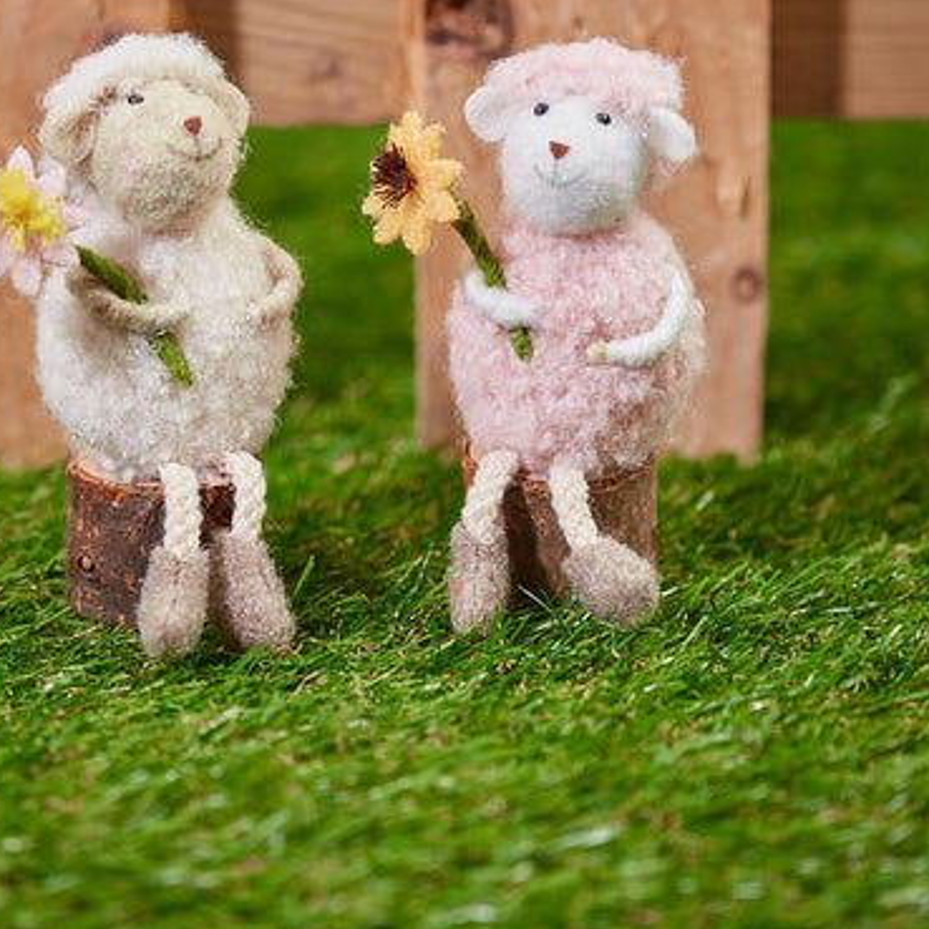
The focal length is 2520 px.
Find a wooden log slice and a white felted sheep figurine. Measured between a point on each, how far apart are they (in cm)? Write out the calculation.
Wooden log slice: at (547, 537), depth ≈ 49.8 cm
White felted sheep figurine: at (195, 295), depth ≈ 48.6 cm
Difference across the image ≈ 8.4 cm
Depth difference = 49.8 - 48.6 = 1.2 cm
Total distance = √(difference across the image² + depth difference²) = √(8.4² + 1.2²) = 8.5 cm
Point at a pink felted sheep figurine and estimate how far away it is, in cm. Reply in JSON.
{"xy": [575, 315], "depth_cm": 48.6}
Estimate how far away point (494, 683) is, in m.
0.47
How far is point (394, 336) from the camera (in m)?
0.71
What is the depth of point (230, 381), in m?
0.49
